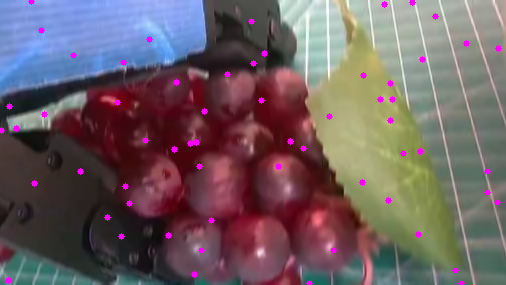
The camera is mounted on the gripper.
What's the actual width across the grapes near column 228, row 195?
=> approx. 0.016 metres
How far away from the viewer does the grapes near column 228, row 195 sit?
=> approx. 0.098 metres
